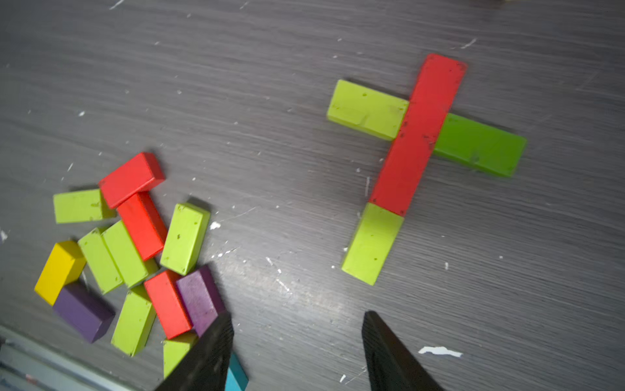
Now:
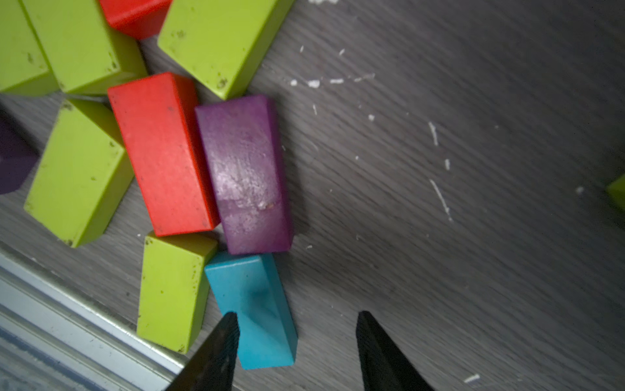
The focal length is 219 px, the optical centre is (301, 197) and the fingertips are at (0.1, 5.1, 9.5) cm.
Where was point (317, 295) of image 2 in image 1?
[250, 349]
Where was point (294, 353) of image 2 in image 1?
[243, 387]
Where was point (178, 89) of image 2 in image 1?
[169, 275]
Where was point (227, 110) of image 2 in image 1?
[189, 277]
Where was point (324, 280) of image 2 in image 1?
[250, 340]
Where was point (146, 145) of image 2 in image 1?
[160, 299]
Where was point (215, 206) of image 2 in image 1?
[189, 318]
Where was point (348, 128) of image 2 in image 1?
[237, 267]
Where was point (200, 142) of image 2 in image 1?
[180, 293]
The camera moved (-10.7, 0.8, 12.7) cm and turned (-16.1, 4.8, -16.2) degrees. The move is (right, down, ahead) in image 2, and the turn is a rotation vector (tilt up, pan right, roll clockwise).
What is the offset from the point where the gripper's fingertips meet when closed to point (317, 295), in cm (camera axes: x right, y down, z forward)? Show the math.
Same point in image 1: (250, 349)
Lens distortion: small
Without the rotation = (250, 349) rotated by (16.1, -4.8, 16.2) degrees = (210, 255)
Parallax in x = 210 − 317 = -107 px
Pixels from centre = 210 − 301 = -91 px
Depth = (focal length × move right − pixels from centre × move ahead) / parallax = (219 × (-10.7) − (-91) × 12.7) / (-107) = (-2343.3 − (-1155.7)) / (-107) = -1187.6 / (-107) = 11.1 cm
Right of the camera ≈ 0.8 cm
Down from the camera ≈ 4.6 cm
Offset = (right, down, depth) − fingertips = (0.8, 4.6, 11.1) − (0.1, 5.1, 9.5) = (0.7, -0.5, 1.6) cm
Between the fingers? no
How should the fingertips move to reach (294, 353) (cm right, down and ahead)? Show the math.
Same point in image 1: (243, 387)
Lens distortion: small
Without the rotation = (243, 387) rotated by (16.1, -4.8, 16.2) degrees = (198, 282)
Parallax in x = 198 − 294 = -96 px
Pixels from centre = 198 − 301 = -103 px
Depth = (focal length × move right − pixels from centre × move ahead) / parallax = (219 × (-10.7) − (-103) × 12.7) / (-96) = (-2343.3 − (-1308.1)) / (-96) = -1035.2 / (-96) = 10.8 cm
Right of the camera ≈ -0.3 cm
Down from the camera ≈ 7.2 cm
Offset = (right, down, depth) − fingertips = (-0.3, 7.2, 10.8) − (0.1, 5.1, 9.5) = (-0.4, 2.1, 1.3) cm
Between the fingers? no
